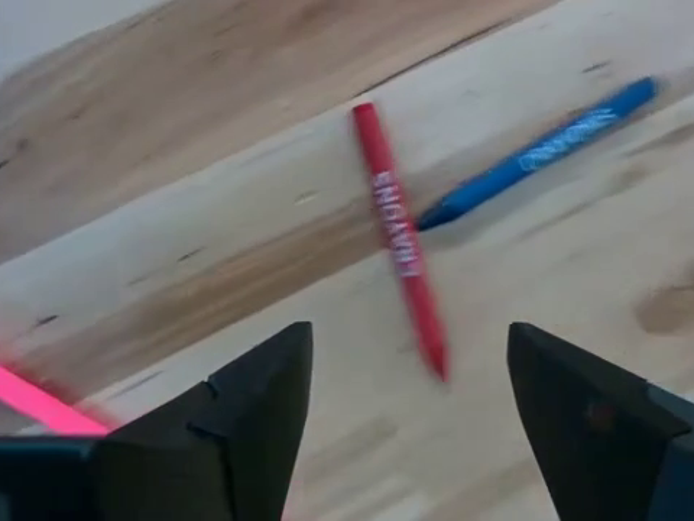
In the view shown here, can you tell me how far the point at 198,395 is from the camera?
0.232 feet

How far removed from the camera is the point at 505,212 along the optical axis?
14.7 cm

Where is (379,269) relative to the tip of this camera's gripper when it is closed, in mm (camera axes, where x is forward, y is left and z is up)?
(37, 7, 17)

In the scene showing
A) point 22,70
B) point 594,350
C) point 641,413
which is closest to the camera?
point 641,413

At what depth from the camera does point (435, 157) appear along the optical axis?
143 millimetres

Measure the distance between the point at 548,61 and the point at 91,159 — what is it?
5.47 inches

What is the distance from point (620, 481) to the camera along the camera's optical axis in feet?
0.212

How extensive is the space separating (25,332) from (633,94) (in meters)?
0.198

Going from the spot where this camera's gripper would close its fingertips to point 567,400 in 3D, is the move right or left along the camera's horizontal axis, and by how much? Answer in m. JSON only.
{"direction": "right", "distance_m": 0.021}

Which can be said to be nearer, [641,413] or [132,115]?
[641,413]

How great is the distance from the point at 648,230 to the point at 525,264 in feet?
0.150

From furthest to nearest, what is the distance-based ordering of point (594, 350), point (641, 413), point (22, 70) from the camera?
point (594, 350) > point (22, 70) > point (641, 413)

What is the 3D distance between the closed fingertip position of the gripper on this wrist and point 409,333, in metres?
0.041

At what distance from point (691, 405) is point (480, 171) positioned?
0.095 meters

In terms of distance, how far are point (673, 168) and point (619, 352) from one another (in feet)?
0.214

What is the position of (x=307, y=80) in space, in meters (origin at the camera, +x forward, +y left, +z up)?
(0.137, 0.011, 0.052)

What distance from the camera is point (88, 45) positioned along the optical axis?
0.131 m

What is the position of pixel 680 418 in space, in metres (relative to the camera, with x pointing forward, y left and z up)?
(0.060, -0.045, -0.022)

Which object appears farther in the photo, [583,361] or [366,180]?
[366,180]

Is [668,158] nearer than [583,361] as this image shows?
No

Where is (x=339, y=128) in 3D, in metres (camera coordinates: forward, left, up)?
(0.140, 0.002, 0.039)

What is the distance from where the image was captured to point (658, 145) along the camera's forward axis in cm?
15.0

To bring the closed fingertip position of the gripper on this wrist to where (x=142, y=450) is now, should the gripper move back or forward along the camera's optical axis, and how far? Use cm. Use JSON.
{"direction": "back", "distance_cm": 6.6}

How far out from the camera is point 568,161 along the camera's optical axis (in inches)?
5.80

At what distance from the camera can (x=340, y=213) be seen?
0.143m

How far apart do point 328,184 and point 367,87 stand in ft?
0.101

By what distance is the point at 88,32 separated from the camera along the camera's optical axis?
0.430 ft
